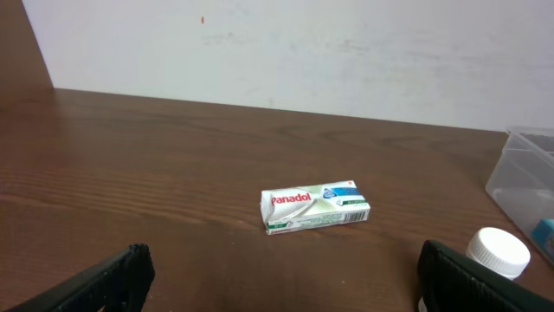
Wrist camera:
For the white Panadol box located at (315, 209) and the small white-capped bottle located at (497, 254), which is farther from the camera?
The white Panadol box
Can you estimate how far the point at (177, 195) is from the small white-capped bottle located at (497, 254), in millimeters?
327 mm
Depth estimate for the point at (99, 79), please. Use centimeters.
61.3 cm
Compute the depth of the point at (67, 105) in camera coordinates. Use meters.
0.566 m
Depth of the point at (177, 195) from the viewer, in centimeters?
36.2 cm
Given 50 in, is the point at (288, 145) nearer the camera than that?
Yes
